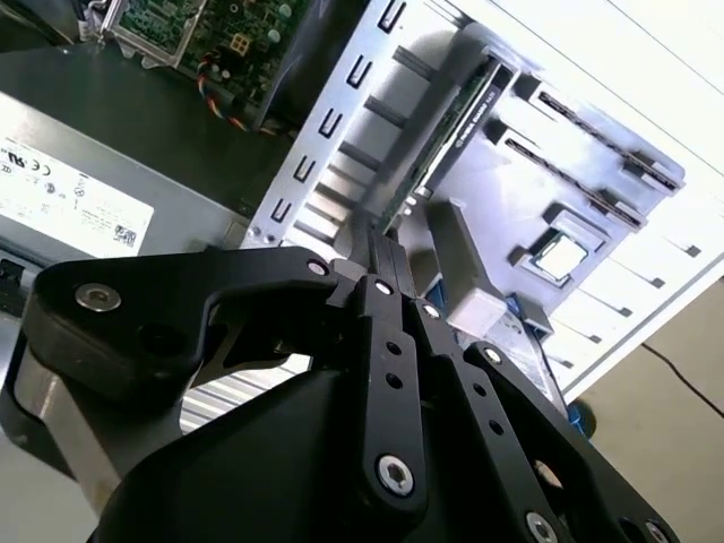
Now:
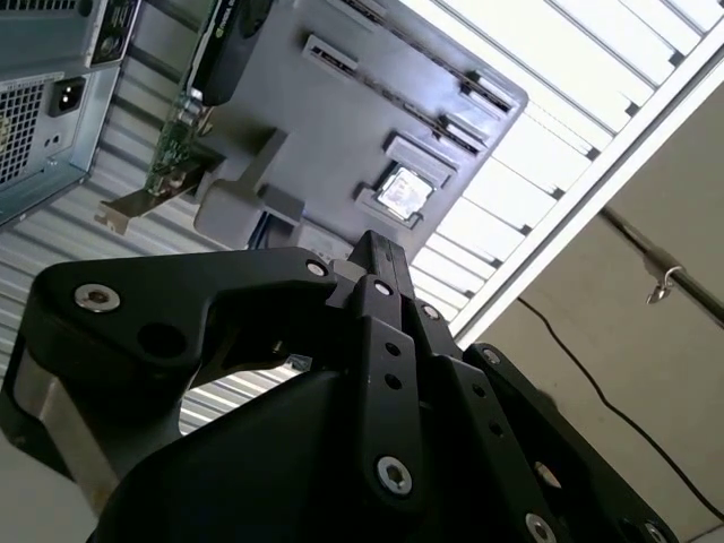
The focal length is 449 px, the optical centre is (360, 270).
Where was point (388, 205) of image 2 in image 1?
[544, 268]
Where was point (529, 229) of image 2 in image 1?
[662, 282]
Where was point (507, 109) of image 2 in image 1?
[673, 187]
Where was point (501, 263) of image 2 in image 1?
[631, 312]
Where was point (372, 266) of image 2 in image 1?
on the gripper
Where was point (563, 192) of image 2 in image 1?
[699, 251]
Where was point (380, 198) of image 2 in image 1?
[538, 262]
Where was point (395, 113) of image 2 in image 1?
[565, 190]
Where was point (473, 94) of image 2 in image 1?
[644, 175]
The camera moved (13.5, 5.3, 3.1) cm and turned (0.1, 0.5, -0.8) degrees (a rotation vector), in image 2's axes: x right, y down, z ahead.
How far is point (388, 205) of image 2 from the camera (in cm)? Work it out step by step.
Same point in image 1: (544, 268)
Lens distortion: small
Corrected for the turn = (544, 268) rotated by (-0.1, -0.5, 0.8) degrees = (539, 271)
Shift in x = 539 - 388 = 151 px
Pixels from centre = 539 - 360 = 179 px
Depth = (focal length * move right - pixels from centre * move ahead) / shift = (449 * 13.5 - 179 * 3.1) / 151 = (6061.5 - 554.9) / 151 = 5506.6 / 151 = 36.5 cm
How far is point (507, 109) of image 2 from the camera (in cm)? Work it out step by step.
Same point in image 1: (673, 187)
Lens distortion: small
Corrected for the turn = (673, 187) rotated by (-0.1, -0.5, 0.8) degrees = (668, 193)
Shift in x = 668 - 507 = 161 px
Pixels from centre = 668 - 360 = 308 px
Depth = (focal length * move right - pixels from centre * move ahead) / shift = (449 * 13.5 - 308 * 3.1) / 161 = (6061.5 - 954.8) / 161 = 5106.7 / 161 = 31.7 cm
